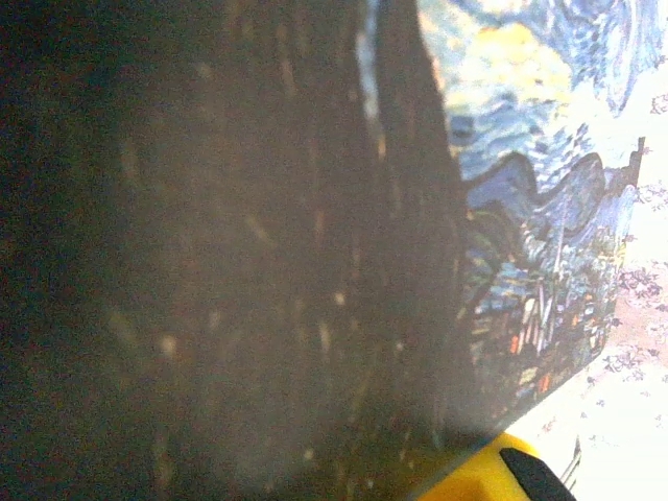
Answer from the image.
Prompt: Which one is more distant from the lens: the surface at 533,415 or the surface at 578,462?
A. the surface at 578,462
B. the surface at 533,415
Response: A. the surface at 578,462

Prompt: How far is the surface at 451,469 from where the picture was taken?
A. 9 centimetres
B. 18 centimetres
C. 13 centimetres
D. 6 centimetres
Response: D. 6 centimetres

Prompt: Need depth of the surface at 640,440 from the camera.
A. 11 centimetres
B. 25 centimetres
C. 5 centimetres
D. 54 centimetres
Response: D. 54 centimetres

